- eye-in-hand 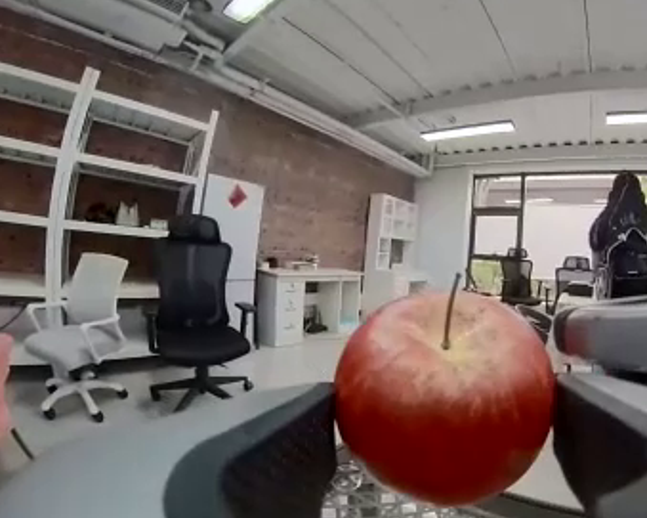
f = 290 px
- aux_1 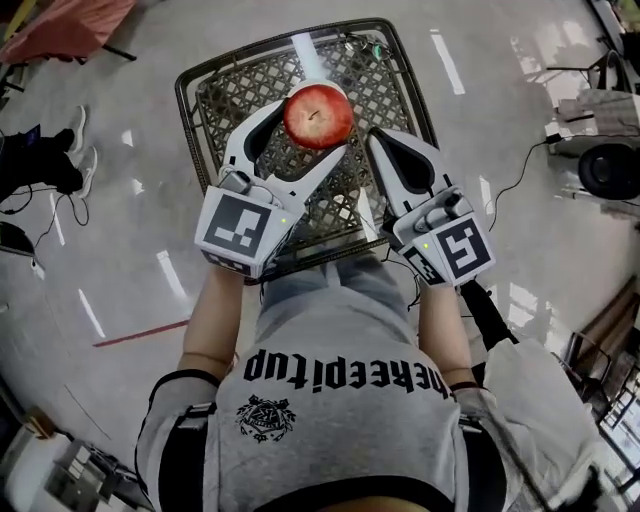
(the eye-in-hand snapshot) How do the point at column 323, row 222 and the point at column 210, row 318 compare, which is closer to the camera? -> For the point at column 323, row 222 versus the point at column 210, row 318, closer to the camera is the point at column 210, row 318.
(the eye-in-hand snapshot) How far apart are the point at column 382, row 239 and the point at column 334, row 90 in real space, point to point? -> The distance separating the point at column 382, row 239 and the point at column 334, row 90 is roughly 204 cm.
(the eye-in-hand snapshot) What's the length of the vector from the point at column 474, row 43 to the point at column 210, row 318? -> distance from the point at column 474, row 43 to the point at column 210, row 318 is roughly 273 cm
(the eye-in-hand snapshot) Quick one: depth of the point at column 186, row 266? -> The distance from the camera to the point at column 186, row 266 is 184 cm.
